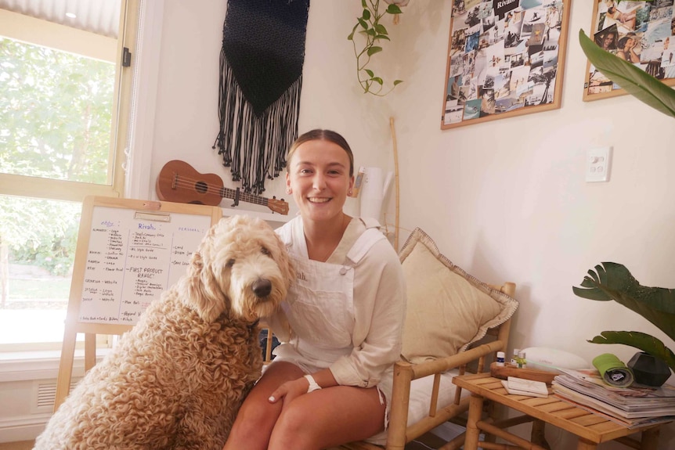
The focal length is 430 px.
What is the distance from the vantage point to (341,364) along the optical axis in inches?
50.1

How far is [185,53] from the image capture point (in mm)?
2215

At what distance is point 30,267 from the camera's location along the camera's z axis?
2162mm

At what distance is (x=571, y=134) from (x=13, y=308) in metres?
2.76

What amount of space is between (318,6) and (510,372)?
2.28 metres

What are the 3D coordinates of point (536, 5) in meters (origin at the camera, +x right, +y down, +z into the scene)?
(0.94, -1.04, 2.04)

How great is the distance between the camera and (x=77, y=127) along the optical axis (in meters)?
2.18

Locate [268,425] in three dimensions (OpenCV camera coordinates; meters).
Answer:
(-0.18, 0.53, 1.15)

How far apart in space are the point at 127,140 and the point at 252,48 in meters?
0.83

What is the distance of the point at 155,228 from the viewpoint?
176 cm

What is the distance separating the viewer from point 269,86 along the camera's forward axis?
2439mm

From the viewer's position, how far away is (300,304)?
4.33 ft

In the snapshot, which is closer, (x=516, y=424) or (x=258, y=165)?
(x=516, y=424)

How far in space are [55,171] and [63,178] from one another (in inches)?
1.8

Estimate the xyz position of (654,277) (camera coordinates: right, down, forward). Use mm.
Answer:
(1172, 194, 1603)

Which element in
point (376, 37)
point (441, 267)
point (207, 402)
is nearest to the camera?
point (207, 402)

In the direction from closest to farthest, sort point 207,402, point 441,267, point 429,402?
point 207,402 → point 429,402 → point 441,267

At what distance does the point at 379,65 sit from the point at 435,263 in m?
1.48

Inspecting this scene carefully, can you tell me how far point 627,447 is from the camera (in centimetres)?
163

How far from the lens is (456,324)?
193 centimetres

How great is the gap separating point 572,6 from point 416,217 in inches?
51.2

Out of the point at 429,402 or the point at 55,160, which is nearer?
the point at 429,402
